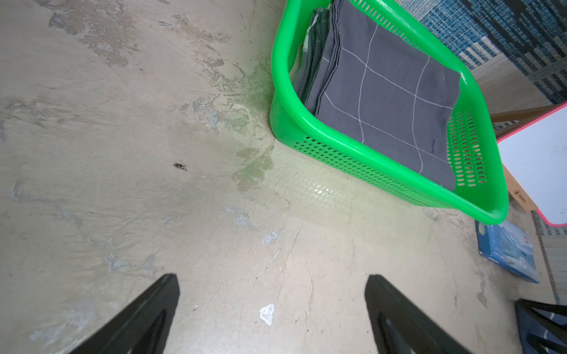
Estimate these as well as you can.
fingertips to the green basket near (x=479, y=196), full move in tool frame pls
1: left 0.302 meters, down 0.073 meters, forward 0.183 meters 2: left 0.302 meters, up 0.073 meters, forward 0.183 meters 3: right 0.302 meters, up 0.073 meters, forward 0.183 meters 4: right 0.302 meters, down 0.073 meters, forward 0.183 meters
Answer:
4
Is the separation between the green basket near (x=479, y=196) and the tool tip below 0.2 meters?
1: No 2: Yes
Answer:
1
